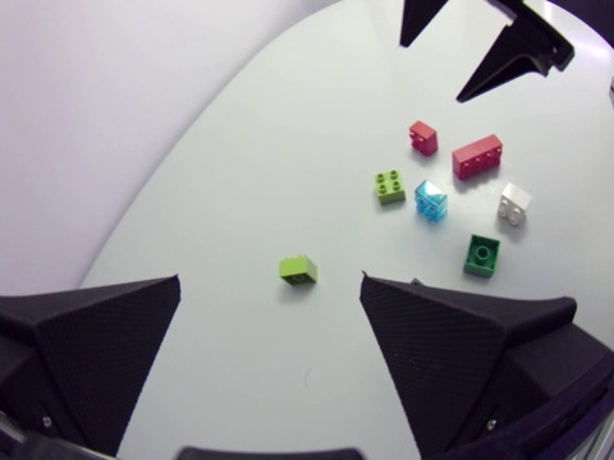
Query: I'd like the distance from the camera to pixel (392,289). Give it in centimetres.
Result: Approximately 9.3 centimetres.
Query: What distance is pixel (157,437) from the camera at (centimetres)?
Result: 27.7 centimetres or so.
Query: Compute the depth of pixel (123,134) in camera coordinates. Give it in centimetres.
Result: I'd say 52.5 centimetres.
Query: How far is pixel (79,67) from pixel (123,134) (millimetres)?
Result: Estimated: 192 millimetres.
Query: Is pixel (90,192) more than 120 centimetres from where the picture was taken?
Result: no
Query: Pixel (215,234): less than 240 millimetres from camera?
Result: no
